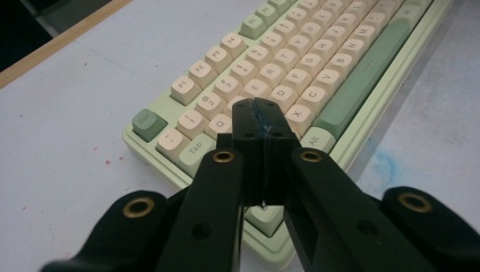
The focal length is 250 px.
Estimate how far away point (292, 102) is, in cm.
16.7
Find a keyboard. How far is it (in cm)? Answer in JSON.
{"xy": [317, 54], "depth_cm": 18.2}
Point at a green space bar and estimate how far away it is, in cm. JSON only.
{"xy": [337, 115], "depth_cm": 15.2}
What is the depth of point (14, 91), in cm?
29.8
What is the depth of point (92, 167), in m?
0.206
